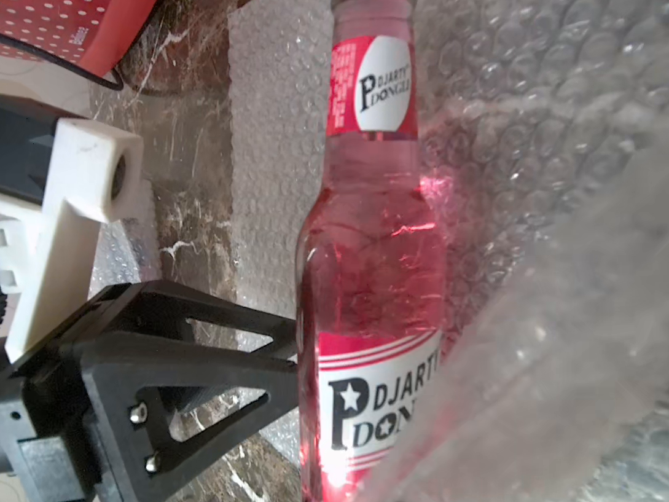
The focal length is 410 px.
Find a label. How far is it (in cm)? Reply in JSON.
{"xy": [371, 83], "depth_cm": 11.7}
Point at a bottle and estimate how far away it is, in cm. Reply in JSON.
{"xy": [371, 249], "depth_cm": 12.3}
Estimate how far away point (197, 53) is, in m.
0.306
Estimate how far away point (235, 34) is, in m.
0.258
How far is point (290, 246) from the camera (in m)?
0.237
